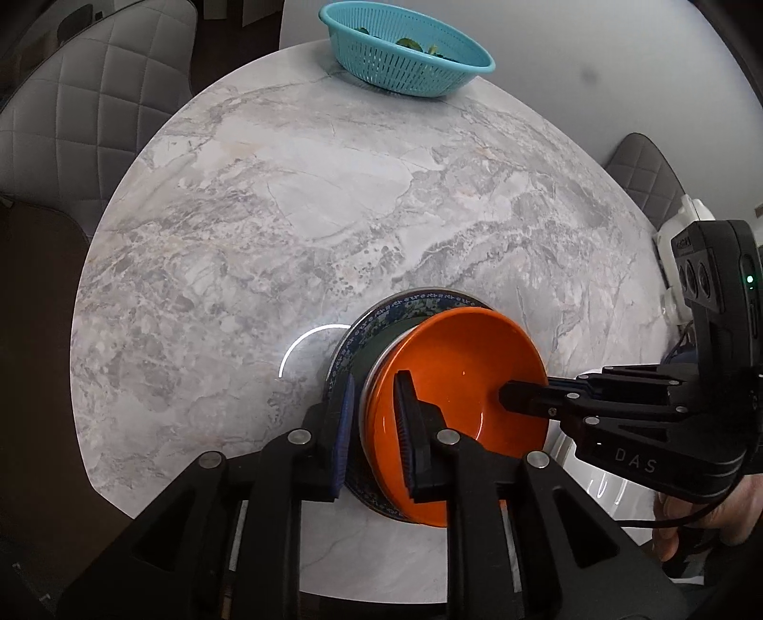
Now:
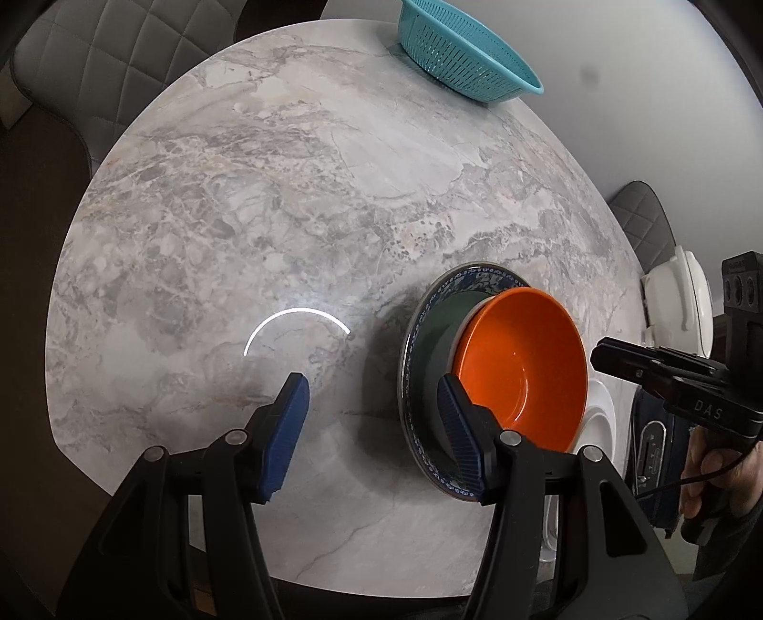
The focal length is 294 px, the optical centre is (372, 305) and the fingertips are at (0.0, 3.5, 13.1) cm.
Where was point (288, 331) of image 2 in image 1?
[247, 381]
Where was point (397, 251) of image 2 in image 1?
[341, 288]
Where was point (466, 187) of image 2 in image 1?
[416, 199]
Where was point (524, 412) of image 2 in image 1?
[483, 429]
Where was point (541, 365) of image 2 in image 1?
[494, 381]
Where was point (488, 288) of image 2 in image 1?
[428, 312]
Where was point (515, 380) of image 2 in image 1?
[470, 399]
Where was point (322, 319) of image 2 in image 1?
[274, 367]
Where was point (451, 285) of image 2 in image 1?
[377, 321]
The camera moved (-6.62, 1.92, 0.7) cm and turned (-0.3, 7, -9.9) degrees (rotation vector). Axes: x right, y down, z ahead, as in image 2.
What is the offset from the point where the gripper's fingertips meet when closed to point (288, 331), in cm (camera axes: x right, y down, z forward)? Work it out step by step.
Match in image 1: (247, 381)
Lens distortion: too large to triangulate
Estimated depth ≈ 16.6 cm
Right of the camera ≈ -4.9 cm
Down from the camera ≈ 1.5 cm
Offset = (right, down, depth) - fingertips = (-4.9, 1.5, 16.6) - (0.0, 3.5, 13.1) = (-4.9, -2.0, 3.5) cm
Is that point where the fingertips would close? no
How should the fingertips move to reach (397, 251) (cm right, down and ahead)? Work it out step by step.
Match in image 1: (341, 288)
Lens distortion: small
With the camera's turn undone = (341, 288) rotated by (0.3, -7, 9.9) degrees = (308, 278)
Shift in x = 308 - 397 = -89 px
Pixels from centre = 308 - 372 = -64 px
Depth = (focal length × move right - pixels from centre × move ahead) / shift = (294 × (-6.62) - (-64) × 0.7) / (-89) = (-1946.28 - (-44.8)) / (-89) = -1901.48 / (-89) = 21.4 cm
Right of the camera ≈ 1.9 cm
Down from the camera ≈ -4.1 cm
Offset = (right, down, depth) - fingertips = (1.9, -4.1, 21.4) - (0.0, 3.5, 13.1) = (1.9, -7.6, 8.3) cm
Is that point where the fingertips would close? no
